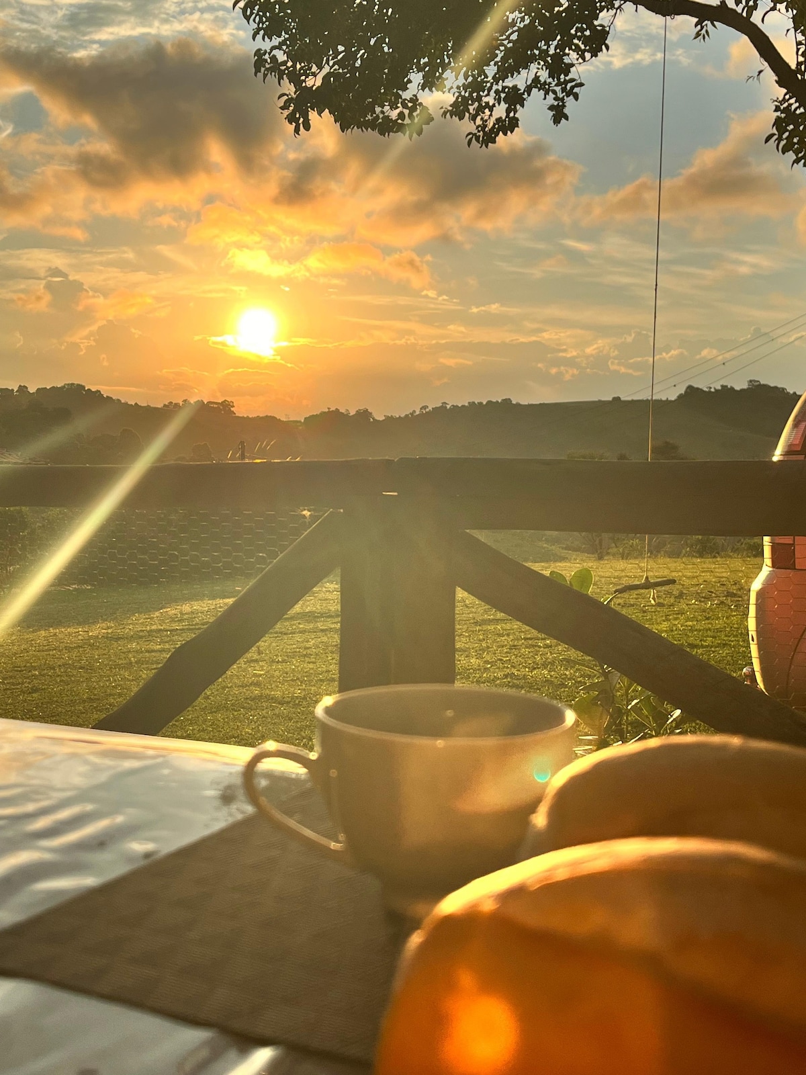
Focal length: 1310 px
Tell me how far into the scene the cup handle near (279, 815) sits, measured from the camera.
roughly 424 mm
Tell me how far into the scene the cup rim near (443, 739) sits, measured from the camera.
roughly 400 mm
Tell me how far into the scene point (373, 846) sits, measured from the camera.
roughly 411 mm
Tell me how far into the scene point (684, 811) sits, measured from the camera.
roughly 374 mm
Tell me how far into the scene point (585, 879) sits, measured from the camera.
roughly 344 mm
Tell me how far into the scene point (52, 887) sits, measured from the camera.
roughly 435 mm
How much distance lies between the cup rim near (443, 739) and the cup handle near (279, 815), point to point?
roughly 64 mm
